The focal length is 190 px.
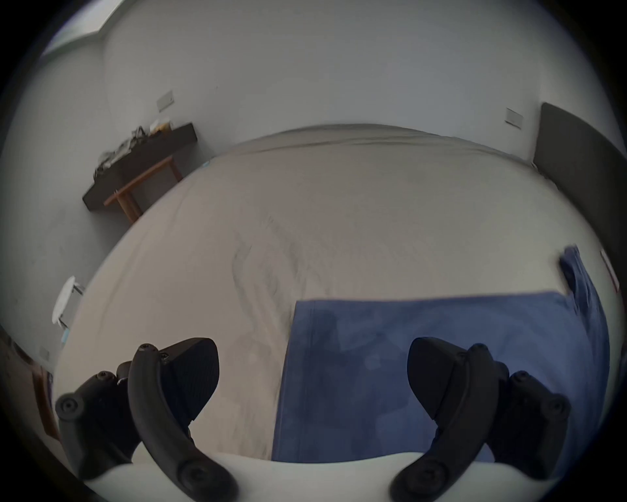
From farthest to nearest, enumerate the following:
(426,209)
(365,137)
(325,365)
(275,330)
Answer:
1. (365,137)
2. (426,209)
3. (275,330)
4. (325,365)

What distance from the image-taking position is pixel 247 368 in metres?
0.15

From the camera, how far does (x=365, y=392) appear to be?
12.4 centimetres

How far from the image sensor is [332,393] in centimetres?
12.7

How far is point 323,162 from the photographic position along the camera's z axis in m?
0.48

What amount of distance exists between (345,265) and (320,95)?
0.94 m

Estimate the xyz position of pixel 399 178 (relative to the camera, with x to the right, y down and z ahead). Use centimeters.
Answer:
(19.6, -16.8, 37.5)

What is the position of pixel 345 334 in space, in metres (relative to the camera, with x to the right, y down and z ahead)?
(0.031, 0.079, 0.165)

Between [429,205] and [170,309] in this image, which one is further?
[429,205]

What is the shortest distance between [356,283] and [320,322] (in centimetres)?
6.0

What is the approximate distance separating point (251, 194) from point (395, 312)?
0.37 m

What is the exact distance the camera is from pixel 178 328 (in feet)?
0.58

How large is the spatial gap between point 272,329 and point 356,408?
0.11 meters

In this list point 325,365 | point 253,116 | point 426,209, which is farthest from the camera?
point 253,116

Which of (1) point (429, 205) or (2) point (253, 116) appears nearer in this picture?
(1) point (429, 205)

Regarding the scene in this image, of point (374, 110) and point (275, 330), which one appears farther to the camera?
point (374, 110)

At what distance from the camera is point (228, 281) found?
0.738 feet

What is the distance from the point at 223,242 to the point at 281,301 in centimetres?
15.7

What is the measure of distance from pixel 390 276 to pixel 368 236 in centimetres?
7.2

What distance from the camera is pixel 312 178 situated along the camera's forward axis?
1.337 ft

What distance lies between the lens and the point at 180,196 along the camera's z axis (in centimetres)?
48.9

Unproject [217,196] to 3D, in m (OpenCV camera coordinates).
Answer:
(-0.246, -0.141, 0.420)

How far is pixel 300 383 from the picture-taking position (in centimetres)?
13.6
